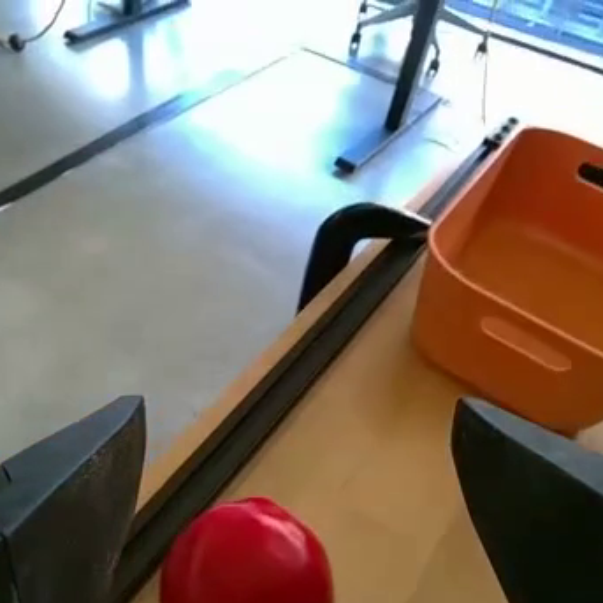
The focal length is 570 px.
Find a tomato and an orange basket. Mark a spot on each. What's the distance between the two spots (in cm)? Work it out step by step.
Tomato: at (245, 568), depth ~ 21.1 cm
Orange basket: at (570, 238), depth ~ 42.9 cm
Offset across the image ~ 28.9 cm
Depth offset = 42.9 - 21.1 = 21.8 cm
Total distance = sqrt(offset across the image**2 + depth offset**2) = sqrt(28.9**2 + 21.8**2) = 36.2 cm
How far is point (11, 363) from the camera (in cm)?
132.3
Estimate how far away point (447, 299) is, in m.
0.308
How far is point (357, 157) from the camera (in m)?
2.077
